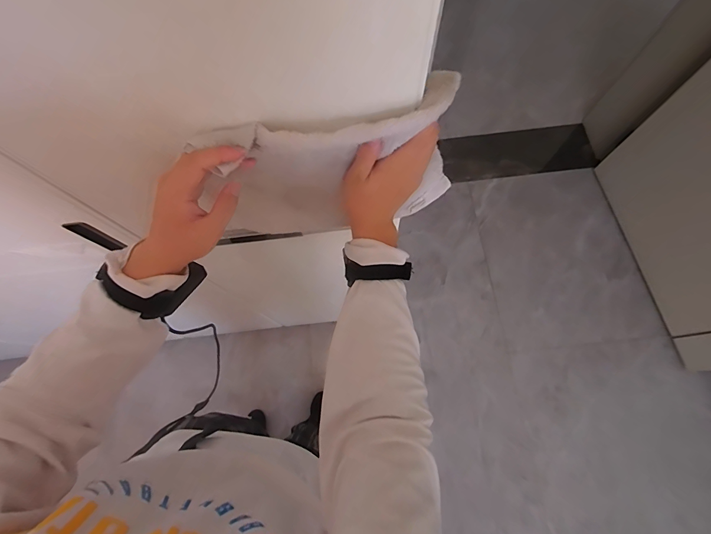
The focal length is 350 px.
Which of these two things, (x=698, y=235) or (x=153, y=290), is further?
(x=698, y=235)

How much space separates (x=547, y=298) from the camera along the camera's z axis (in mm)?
1509

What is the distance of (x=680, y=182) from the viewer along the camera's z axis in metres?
1.37

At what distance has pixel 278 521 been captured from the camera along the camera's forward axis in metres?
0.35

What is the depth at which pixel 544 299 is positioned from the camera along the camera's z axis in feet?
4.96

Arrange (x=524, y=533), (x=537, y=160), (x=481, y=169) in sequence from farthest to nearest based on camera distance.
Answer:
(x=537, y=160) → (x=481, y=169) → (x=524, y=533)

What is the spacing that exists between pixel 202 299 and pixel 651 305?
187.9 cm

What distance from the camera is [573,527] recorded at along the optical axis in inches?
50.47

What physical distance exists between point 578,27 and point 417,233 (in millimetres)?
1571

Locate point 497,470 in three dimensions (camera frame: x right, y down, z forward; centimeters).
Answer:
(59.1, 84.9, 145.2)

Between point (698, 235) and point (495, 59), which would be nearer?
point (698, 235)

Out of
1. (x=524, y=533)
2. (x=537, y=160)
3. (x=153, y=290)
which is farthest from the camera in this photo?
(x=537, y=160)

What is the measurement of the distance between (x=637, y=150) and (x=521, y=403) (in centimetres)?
119.7

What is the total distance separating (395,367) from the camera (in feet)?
1.22

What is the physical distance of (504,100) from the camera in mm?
1871

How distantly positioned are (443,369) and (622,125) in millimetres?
1349

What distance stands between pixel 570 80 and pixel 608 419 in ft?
5.69

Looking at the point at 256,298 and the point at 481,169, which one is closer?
the point at 256,298

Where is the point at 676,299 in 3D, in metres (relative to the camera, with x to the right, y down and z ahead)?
(1.308, 0.131, 1.419)

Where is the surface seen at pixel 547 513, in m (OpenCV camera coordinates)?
(0.711, 0.911, 1.287)

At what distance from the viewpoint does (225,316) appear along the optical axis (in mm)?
1421

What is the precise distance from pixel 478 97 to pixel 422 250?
3.471ft

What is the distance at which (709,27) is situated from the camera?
1193 millimetres
